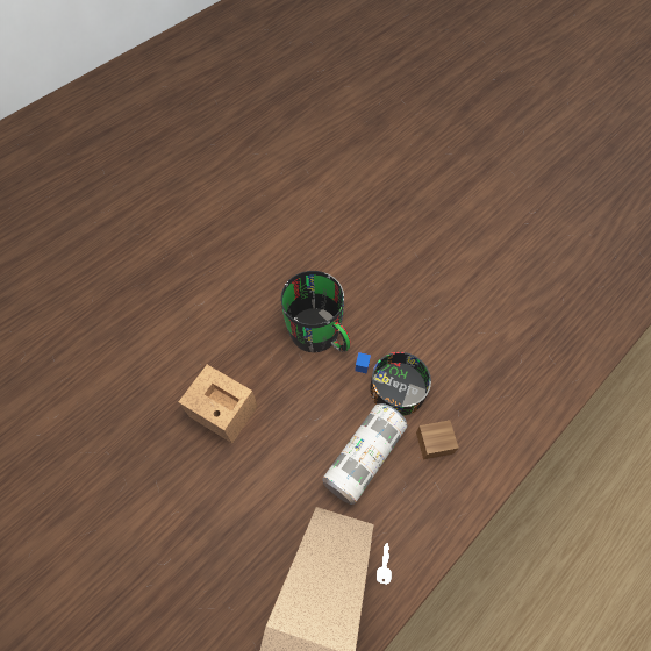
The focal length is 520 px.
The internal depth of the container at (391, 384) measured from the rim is 3.4cm.
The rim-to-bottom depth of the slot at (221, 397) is 2.1cm.
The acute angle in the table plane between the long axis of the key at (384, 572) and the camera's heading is 10°.
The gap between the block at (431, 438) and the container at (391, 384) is 2.8cm.
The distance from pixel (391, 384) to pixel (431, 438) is 10.4cm.
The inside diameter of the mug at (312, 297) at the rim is 8.6cm.
